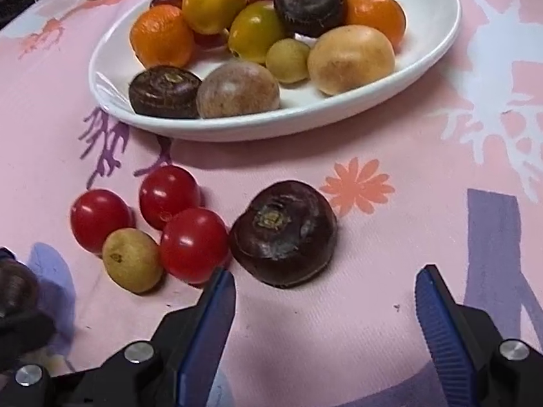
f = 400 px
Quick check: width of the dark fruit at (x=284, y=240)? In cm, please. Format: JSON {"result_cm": 4.0}
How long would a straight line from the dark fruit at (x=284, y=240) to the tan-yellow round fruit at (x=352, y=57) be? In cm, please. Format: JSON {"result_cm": 9.4}
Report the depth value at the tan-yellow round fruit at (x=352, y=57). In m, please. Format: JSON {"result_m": 0.183}
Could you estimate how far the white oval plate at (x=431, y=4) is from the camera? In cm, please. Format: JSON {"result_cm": 24.9}
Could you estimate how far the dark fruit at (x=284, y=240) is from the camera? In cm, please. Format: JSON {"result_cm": 14.2}
